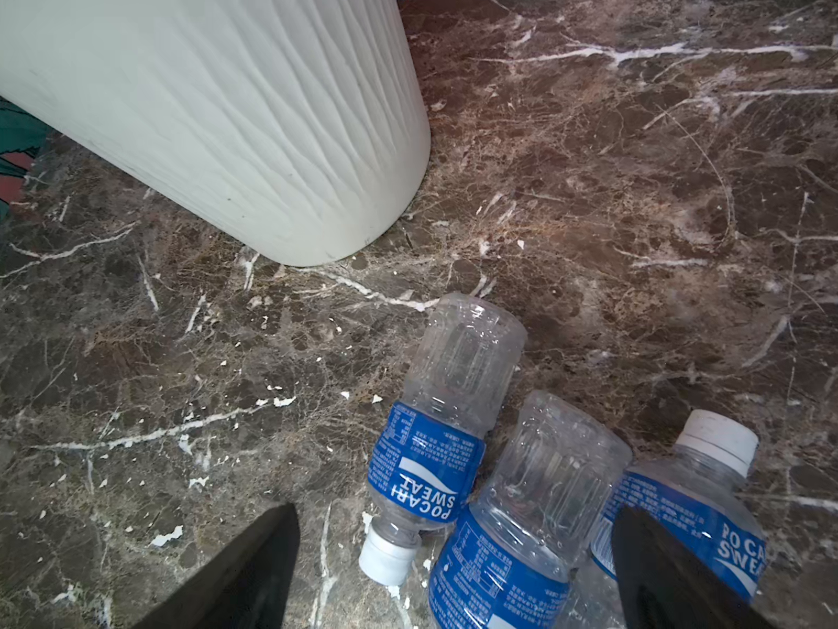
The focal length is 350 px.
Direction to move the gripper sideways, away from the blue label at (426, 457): right.
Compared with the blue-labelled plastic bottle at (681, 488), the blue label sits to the left in the photo.
